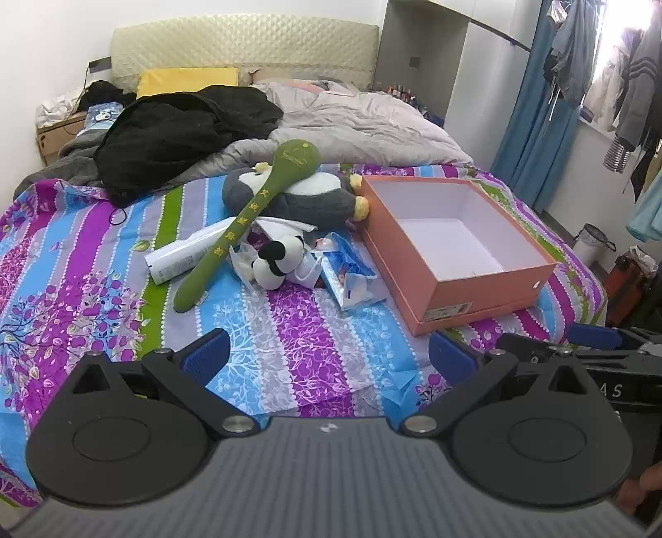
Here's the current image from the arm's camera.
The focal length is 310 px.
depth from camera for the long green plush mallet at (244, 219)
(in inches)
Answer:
about 21.5 inches
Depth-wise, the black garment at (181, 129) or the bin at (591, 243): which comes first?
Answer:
the black garment
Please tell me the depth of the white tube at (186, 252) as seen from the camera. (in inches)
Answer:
about 20.1 inches
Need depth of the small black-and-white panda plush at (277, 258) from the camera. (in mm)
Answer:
about 462 millimetres
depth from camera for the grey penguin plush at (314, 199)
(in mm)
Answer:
about 605 millimetres
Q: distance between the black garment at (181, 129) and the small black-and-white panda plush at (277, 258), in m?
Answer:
about 0.483 metres
